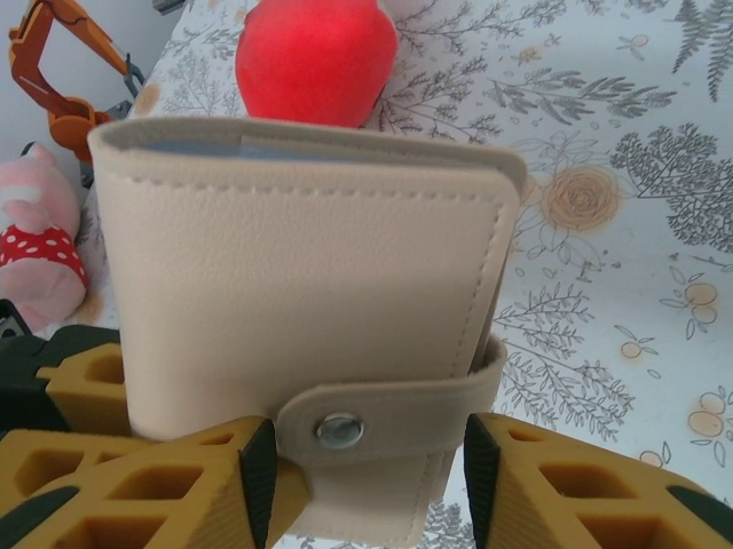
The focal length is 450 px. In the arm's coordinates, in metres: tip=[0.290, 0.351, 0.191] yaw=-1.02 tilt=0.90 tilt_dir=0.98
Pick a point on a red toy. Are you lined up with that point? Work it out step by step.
Red toy: pixel (316, 52)
Going straight down, the gripper lands at: (370, 437)
Gap right in the image ≈ -0.075 m
Gap up in the image ≈ 0.210 m
Image right, in the arm's axes = (cos(yaw), sin(yaw)) = (cos(-1.02), sin(-1.02)) = (0.523, -0.852)
Image up, in the arm's axes = (-sin(yaw), cos(yaw)) = (0.852, 0.523)
Move = gap right * image right + gap up * image up = -0.075 * (0.523, -0.852) + 0.210 * (0.852, 0.523) = (0.140, 0.174) m
New position = tip + move = (0.290, 0.351) + (0.140, 0.174) = (0.430, 0.525) m
Length of the move = sqrt(0.140^2 + 0.174^2) = 0.223 m
Lined up (within 0.02 m)? 0.223 >= 0.02, so no
